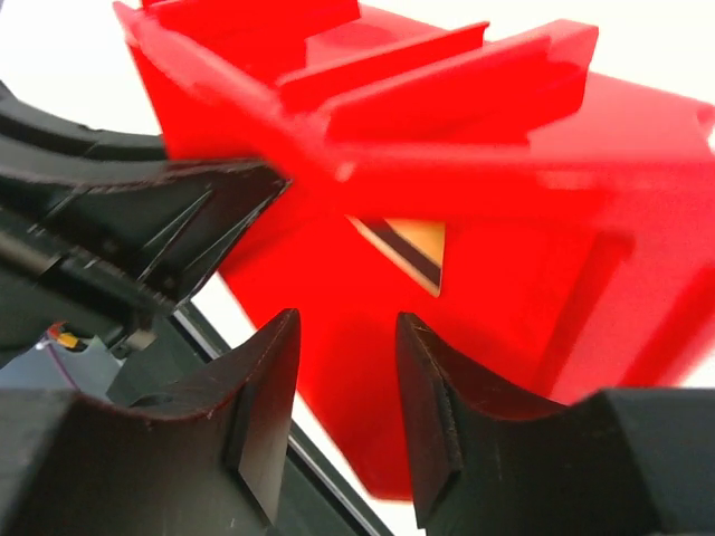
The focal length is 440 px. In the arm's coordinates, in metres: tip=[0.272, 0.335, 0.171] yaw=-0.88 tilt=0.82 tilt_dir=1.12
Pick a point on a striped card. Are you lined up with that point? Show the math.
Striped card: pixel (410, 243)
Going straight down, the gripper lands at: (383, 300)
Offset right in the image: about 0.008 m
Offset up in the image: about 0.023 m
Image right, in the arm's axes = (cos(yaw), sin(yaw)) = (cos(-0.88), sin(-0.88)) = (0.637, -0.771)
Image up, in the arm's axes = (-sin(yaw), cos(yaw)) = (0.771, 0.637)
Move = offset right * image right + offset up * image up = 0.008 * (0.637, -0.771) + 0.023 * (0.771, 0.637) = (0.023, 0.008) m
Target = tip + move = (0.272, 0.335) + (0.023, 0.008) = (0.295, 0.343) m
Distance to move = sqrt(0.023^2 + 0.008^2) = 0.024 m
Lined up (within 0.02 m)? 0.024 >= 0.02, so no
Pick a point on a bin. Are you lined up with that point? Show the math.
Bin: pixel (447, 101)
Going straight down, the gripper lands at: (383, 300)
Offset right in the image: about 0.041 m
Offset up in the image: about 0.061 m
Image right, in the arm's axes = (cos(yaw), sin(yaw)) = (cos(-0.88), sin(-0.88)) = (0.637, -0.771)
Image up, in the arm's axes = (-sin(yaw), cos(yaw)) = (0.771, 0.637)
Move = offset right * image right + offset up * image up = 0.041 * (0.637, -0.771) + 0.061 * (0.771, 0.637) = (0.073, 0.007) m
Target = tip + move = (0.272, 0.335) + (0.073, 0.007) = (0.345, 0.342) m
Distance to move = sqrt(0.073^2 + 0.007^2) = 0.073 m
Lined up (within 0.02 m)? 0.073 >= 0.02, so no
